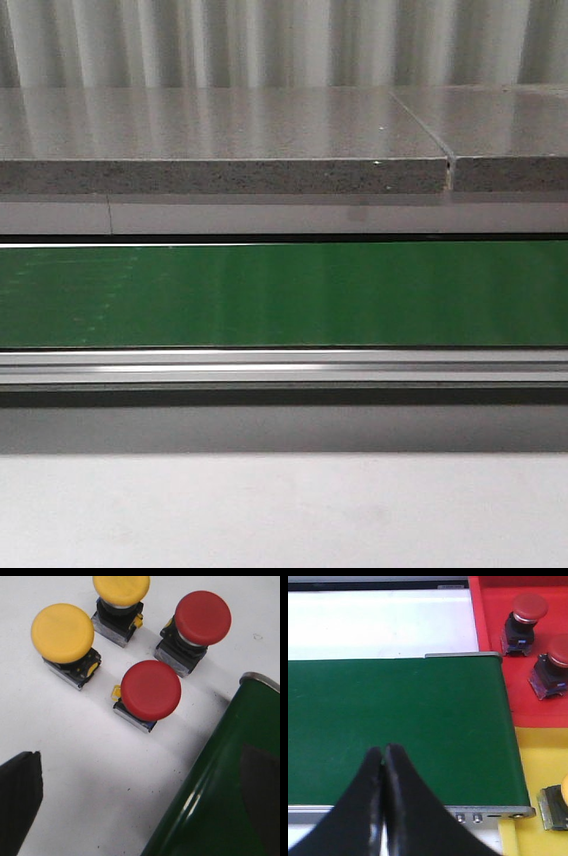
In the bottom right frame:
L/R offset to the green belt at pixel (x=329, y=729) from the tips in inches? Answer in a sentence.
=> I'd say 2.1 inches left.
Checking alignment with the yellow tray at pixel (x=562, y=758): does the arm go left or right? Tell me briefly.
=> Right for the yellow tray at pixel (x=562, y=758).
If we only count the gripper's forward direction, how far is the green belt at pixel (x=329, y=729) from the fingertips in inches? Tell me briefly.
=> 7.3 inches forward.
How much more forward travel do the fingers need to be level with the yellow tray at pixel (x=562, y=758) in inches? Tell me briefly.
=> 8.5 inches along the approach axis.
